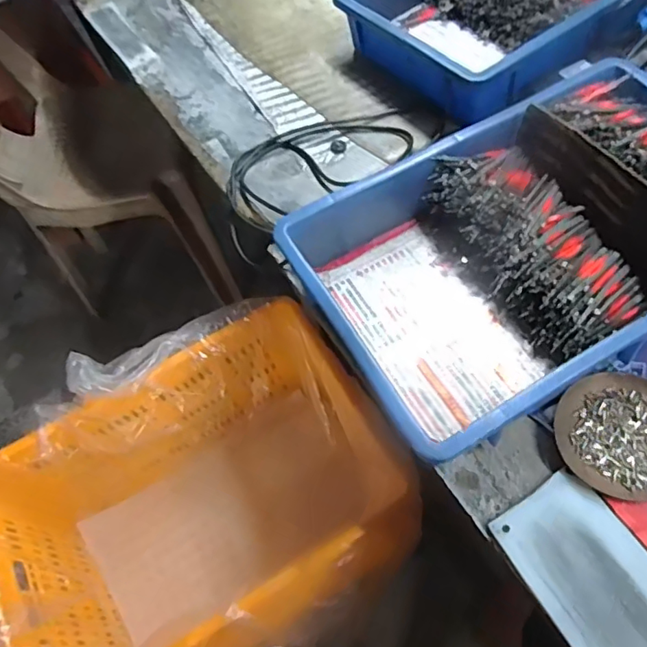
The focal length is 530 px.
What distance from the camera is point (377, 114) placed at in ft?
2.432

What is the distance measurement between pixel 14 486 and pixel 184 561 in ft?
0.853

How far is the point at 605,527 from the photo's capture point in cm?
39.4

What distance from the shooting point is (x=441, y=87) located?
704mm

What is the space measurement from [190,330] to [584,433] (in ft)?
1.774

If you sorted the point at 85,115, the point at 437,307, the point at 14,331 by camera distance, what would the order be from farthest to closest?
1. the point at 14,331
2. the point at 85,115
3. the point at 437,307

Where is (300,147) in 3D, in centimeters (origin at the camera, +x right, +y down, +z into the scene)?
(-2.5, -21.8, 71.7)

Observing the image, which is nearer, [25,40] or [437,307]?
[437,307]

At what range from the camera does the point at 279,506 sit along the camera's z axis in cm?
84.0

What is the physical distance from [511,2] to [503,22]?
0.077ft

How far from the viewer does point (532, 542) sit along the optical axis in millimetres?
400

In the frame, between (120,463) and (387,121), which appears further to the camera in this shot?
(120,463)

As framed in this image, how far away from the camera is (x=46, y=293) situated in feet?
4.892

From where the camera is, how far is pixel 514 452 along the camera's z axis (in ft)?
1.502

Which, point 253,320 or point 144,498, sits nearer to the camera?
point 253,320

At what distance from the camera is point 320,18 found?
2.931 ft

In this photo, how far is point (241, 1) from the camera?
96.3cm

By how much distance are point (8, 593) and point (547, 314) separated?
2.226 ft

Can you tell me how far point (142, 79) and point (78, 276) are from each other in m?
0.852

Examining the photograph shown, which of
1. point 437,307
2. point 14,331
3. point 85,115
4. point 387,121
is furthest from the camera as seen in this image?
point 14,331

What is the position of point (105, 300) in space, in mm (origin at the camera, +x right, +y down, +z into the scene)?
(-606, -54, 1594)

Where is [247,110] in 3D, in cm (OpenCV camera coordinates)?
(-9.9, -28.4, 78.5)

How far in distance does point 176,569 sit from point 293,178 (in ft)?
1.991
